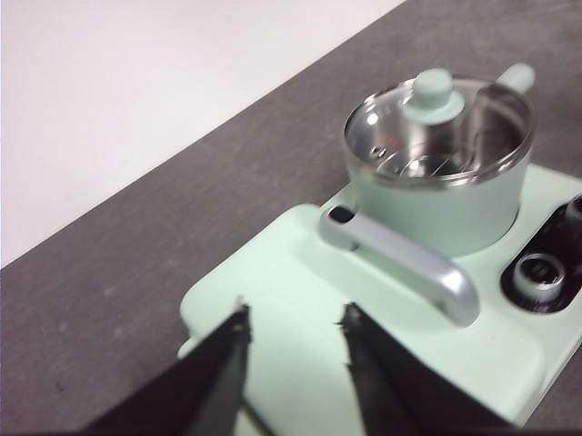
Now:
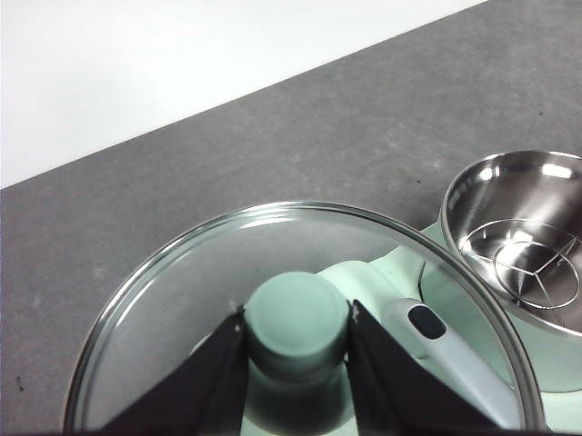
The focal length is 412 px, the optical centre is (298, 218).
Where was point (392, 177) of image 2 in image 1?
[334, 158]
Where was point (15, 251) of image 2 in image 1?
[39, 296]
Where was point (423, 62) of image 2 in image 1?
[345, 70]
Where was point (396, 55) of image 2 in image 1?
[322, 72]
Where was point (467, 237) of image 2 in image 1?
[375, 164]
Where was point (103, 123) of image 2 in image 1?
[92, 183]
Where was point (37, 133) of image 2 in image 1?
[40, 201]
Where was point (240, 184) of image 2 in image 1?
[212, 198]
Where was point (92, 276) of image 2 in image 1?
[104, 296]
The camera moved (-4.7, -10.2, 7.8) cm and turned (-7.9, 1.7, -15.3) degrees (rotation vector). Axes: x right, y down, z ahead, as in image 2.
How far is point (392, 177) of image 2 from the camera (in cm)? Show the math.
Same point in image 1: (334, 158)
Lens distortion: small
With the camera's turn undone = (334, 158) rotated by (7.9, -1.7, 15.3) degrees = (345, 110)
Parallax in y = 110 - 177 = -67 px
Pixels from centre = 110 - 218 = -108 px
Depth = (focal length * move down - pixels from centre * move ahead) / parallax = (412 * (-10.2) - (-108) * 7.8) / (-67) = (-4202.4 - (-842.4)) / (-67) = -3360 / (-67) = 50.1 cm
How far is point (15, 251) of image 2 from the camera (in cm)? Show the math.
Same point in image 1: (39, 296)
Lens distortion: small
With the camera's turn undone = (39, 296) rotated by (7.9, -1.7, 15.3) degrees = (19, 167)
Parallax in y = 167 - 251 = -84 px
Pixels from centre = 167 - 218 = -51 px
Depth = (focal length * move down - pixels from centre * move ahead) / parallax = (412 * (-10.2) - (-51) * 7.8) / (-84) = (-4202.4 - (-397.8)) / (-84) = -3804.6 / (-84) = 45.3 cm
